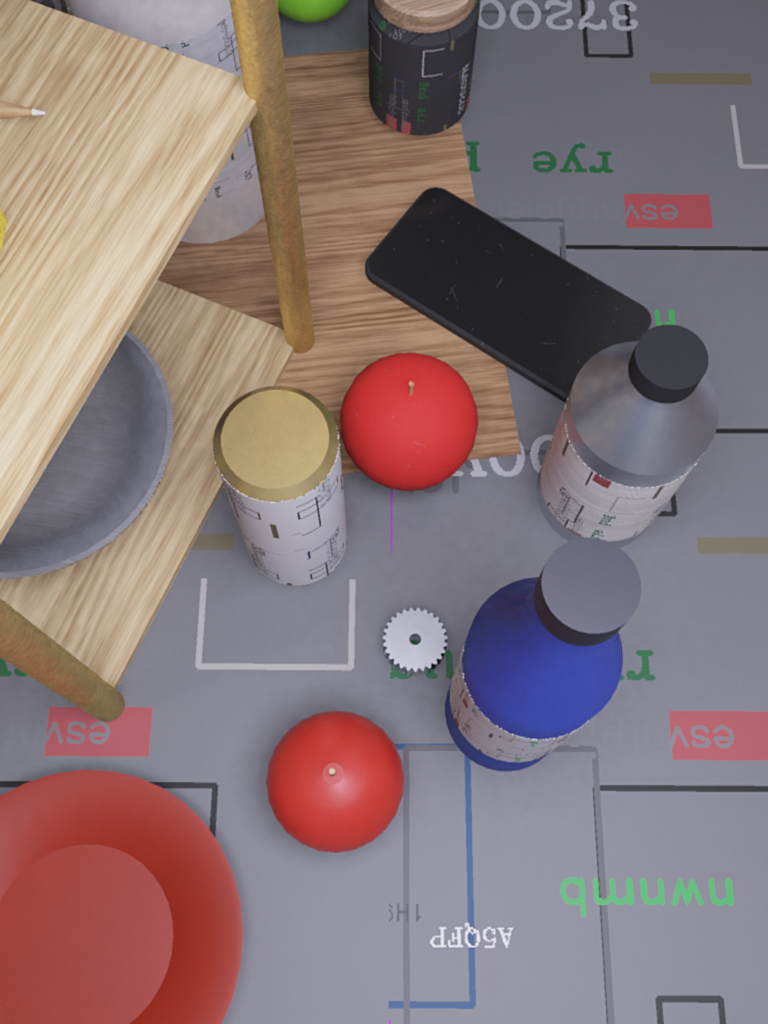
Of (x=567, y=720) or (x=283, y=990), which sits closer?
(x=567, y=720)

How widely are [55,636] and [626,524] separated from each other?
29.5 cm

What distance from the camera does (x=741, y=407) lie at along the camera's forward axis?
59.2 cm

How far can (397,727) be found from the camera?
0.530 m

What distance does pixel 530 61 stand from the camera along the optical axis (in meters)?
0.676

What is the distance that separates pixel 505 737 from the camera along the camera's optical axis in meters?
0.427

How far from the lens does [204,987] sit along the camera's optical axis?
47.8cm

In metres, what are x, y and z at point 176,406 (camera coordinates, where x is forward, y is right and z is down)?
(0.584, -0.115, -0.059)

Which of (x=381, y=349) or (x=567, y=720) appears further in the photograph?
(x=381, y=349)

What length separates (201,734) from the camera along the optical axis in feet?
1.733

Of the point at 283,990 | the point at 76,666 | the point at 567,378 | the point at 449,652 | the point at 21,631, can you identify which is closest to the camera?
the point at 21,631

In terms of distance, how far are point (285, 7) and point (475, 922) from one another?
0.544m

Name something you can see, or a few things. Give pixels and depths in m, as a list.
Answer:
- phone (502, 291): 0.607 m
- bottle (628, 436): 0.453 m

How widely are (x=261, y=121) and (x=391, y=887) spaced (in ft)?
1.150

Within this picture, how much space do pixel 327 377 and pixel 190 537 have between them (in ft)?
0.396

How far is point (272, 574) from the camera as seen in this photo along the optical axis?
53.9 centimetres

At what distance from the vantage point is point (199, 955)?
1.586 feet

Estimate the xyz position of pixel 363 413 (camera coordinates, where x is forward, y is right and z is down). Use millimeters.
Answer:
(524, -10, -49)
